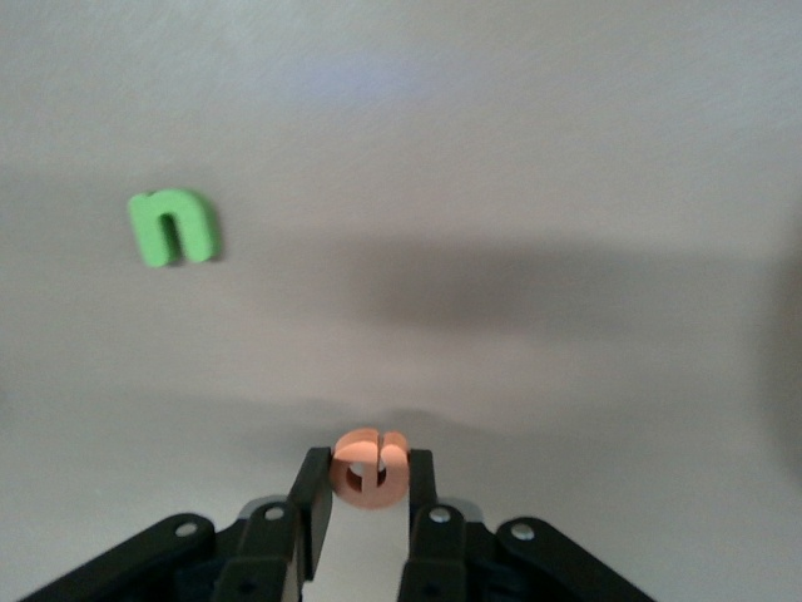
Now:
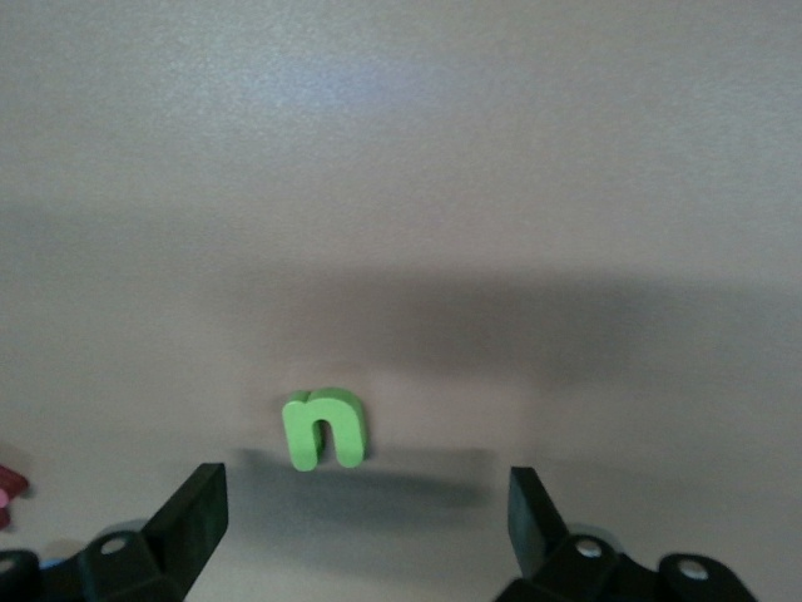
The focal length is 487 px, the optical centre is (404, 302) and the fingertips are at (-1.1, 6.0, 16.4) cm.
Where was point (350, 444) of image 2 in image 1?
[195, 237]
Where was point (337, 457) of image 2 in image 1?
[184, 252]
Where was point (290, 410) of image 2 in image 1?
[134, 205]
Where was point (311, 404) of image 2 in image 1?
[154, 198]
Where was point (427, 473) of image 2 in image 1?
[289, 287]
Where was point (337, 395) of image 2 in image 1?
[181, 192]
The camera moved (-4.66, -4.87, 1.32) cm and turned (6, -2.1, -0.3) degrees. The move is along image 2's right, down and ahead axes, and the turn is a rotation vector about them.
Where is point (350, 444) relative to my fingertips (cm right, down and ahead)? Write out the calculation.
Same point in image 1: (195, 237)
Lens distortion: small
Corrected for the turn = (195, 237) rotated by (-6, 2.1, 0.3) degrees = (218, 288)
Disparity in y = 288 - 444 = -156 px
Pixels from centre = 288 - 302 = -14 px
Depth = (focal length * move down - pixels from centre * move ahead) / disparity = (487 * (-4.87) - (-14) * 1.32) / (-156) = (-2371.69 - (-18.48)) / (-156) = -2353.21 / (-156) = 15.1 cm
Right of the camera = (x - centre x) * depth / focal length = (350 - 404) * 15.1 / 487 = -1.7 cm
Down from the camera = (y - centre y) * depth / focal length = (444 - 302) * 15.1 / 487 = 4.4 cm
Offset = (right, down, depth) - fingertips = (-1.7, 4.4, 15.1) - (-1.1, 6.0, 16.4) = (-0.6, -1.6, -1.3) cm
If I closed now, would that point be between the fingertips? maybe
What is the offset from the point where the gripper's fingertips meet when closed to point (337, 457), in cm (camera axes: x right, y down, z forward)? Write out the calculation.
Same point in image 1: (184, 252)
Lens distortion: small
Corrected for the turn = (184, 252) rotated by (-6, 2.1, 0.3) degrees = (206, 302)
Disparity in y = 302 - 457 = -155 px
Pixels from centre = 302 - 302 = 0 px
Depth = (focal length * move down - pixels from centre * move ahead) / disparity = (487 * (-4.87) - 0 * 1.32) / (-155) = (-2371.69 - 0) / (-155) = -2371.69 / (-155) = 15.3 cm
Right of the camera = (x - centre x) * depth / focal length = (337 - 404) * 15.3 / 487 = -2.1 cm
Down from the camera = (y - centre y) * depth / focal length = (457 - 302) * 15.3 / 487 = 4.9 cm
Offset = (right, down, depth) - fingertips = (-2.1, 4.9, 15.3) - (-1.1, 6.0, 16.4) = (-1.0, -1.1, -1.1) cm
If I closed now, would that point be between the fingertips? maybe
